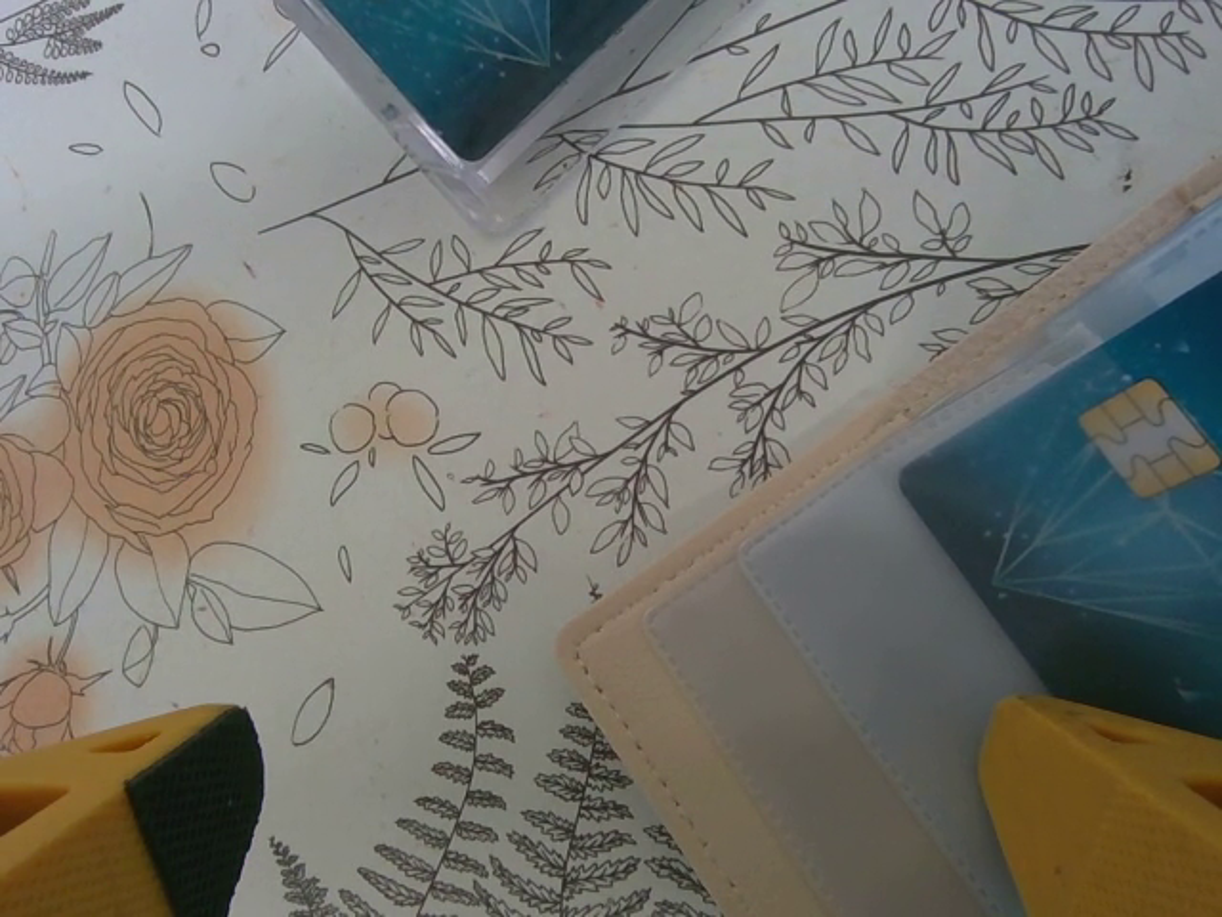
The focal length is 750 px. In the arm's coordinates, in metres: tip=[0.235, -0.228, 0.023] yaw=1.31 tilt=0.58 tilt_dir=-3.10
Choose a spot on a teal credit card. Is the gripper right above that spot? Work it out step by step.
Teal credit card: at (1089, 554)
Going straight down, the gripper lands at: (639, 710)
Gap right in the image ≈ 0.058 m
Gap up in the image ≈ 0.022 m
Image right, in the arm's axes = (cos(yaw), sin(yaw)) = (cos(1.31), sin(1.31)) = (0.258, 0.966)
Image up, in the arm's axes = (-sin(yaw), cos(yaw)) = (-0.966, 0.258)
Move = gap right · image right + gap up · image up = 0.058 · (0.258, 0.966) + 0.022 · (-0.966, 0.258) = (-0.006, 0.062) m
New position = tip + move = (0.235, -0.228) + (-0.006, 0.062) = (0.229, -0.166) m
Length of the move = √((-0.006)² + 0.062²) = 0.062 m
Lined up (within 0.02 m)? 0.062 ≥ 0.02, so no
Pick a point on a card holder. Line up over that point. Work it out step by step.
Card holder: at (802, 669)
Going straight down, the gripper lands at: (639, 710)
Gap right in the image ≈ 0.023 m
Gap up in the image ≈ 0.006 m
Image right, in the arm's axes = (cos(yaw), sin(yaw)) = (cos(1.31), sin(1.31)) = (0.258, 0.966)
Image up, in the arm's axes = (-sin(yaw), cos(yaw)) = (-0.966, 0.258)
Move = gap right · image right + gap up · image up = 0.023 · (0.258, 0.966) + 0.006 · (-0.966, 0.258) = (0.000, 0.024) m
New position = tip + move = (0.235, -0.228) + (0.000, 0.024) = (0.235, -0.204) m
Length of the move = √(0.000² + 0.024²) = 0.024 m
Lined up already (within 0.02 m)? 0.024 ≥ 0.02, so no
